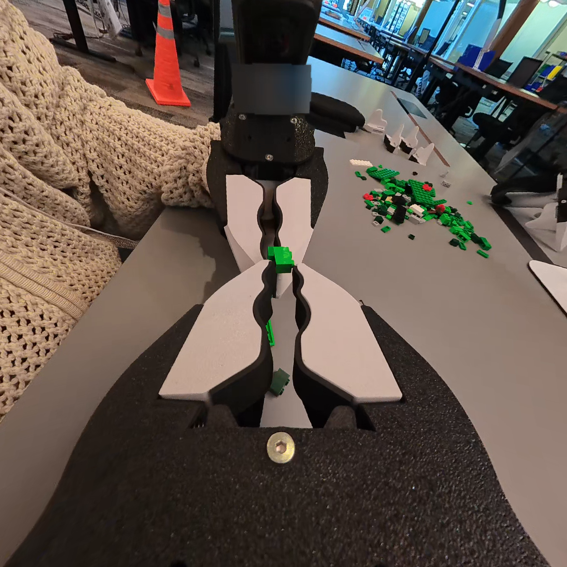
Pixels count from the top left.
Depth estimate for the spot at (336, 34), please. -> 2.3m
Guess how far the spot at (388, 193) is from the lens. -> 0.4m
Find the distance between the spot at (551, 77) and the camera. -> 3.9m
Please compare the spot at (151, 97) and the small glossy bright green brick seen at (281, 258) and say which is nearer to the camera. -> the small glossy bright green brick seen at (281, 258)
